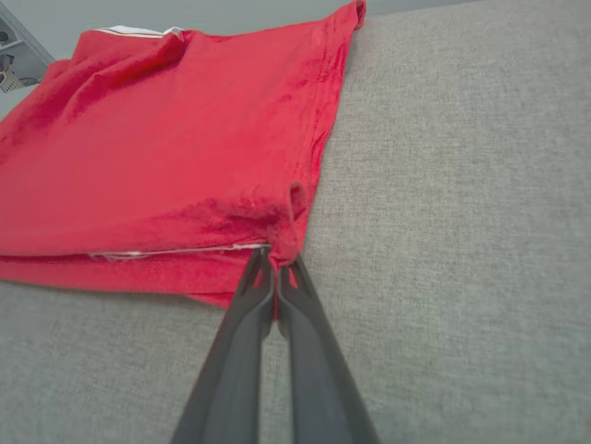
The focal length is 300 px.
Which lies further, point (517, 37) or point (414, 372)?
point (517, 37)

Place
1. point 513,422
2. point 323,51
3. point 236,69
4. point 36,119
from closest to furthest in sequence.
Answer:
point 513,422 → point 323,51 → point 236,69 → point 36,119

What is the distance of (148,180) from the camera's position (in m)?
0.197

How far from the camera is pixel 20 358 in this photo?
16.4 cm

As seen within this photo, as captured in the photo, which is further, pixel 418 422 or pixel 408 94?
pixel 408 94

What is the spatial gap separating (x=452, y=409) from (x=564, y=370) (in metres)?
0.042

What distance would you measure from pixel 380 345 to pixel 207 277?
0.085 meters

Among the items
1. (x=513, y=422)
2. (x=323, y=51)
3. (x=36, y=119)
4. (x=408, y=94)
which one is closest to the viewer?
(x=513, y=422)

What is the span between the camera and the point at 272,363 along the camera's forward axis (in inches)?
4.94

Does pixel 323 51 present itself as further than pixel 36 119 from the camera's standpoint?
No

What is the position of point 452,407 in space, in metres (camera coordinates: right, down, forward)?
(0.058, 0.068, 0.116)

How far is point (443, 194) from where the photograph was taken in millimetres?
156

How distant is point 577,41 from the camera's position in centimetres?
19.3

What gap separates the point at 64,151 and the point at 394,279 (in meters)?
0.284

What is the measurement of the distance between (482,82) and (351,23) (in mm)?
102

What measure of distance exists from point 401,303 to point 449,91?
13.4cm

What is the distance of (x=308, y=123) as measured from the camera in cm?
18.7

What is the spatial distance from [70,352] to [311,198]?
0.533 feet

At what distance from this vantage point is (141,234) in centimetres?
16.3

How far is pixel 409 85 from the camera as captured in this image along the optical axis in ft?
0.654

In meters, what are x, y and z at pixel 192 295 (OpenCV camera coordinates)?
(-0.052, 0.037, 0.150)

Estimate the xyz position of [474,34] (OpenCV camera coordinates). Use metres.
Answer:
(0.124, -0.130, 0.217)

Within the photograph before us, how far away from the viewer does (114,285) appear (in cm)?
16.4
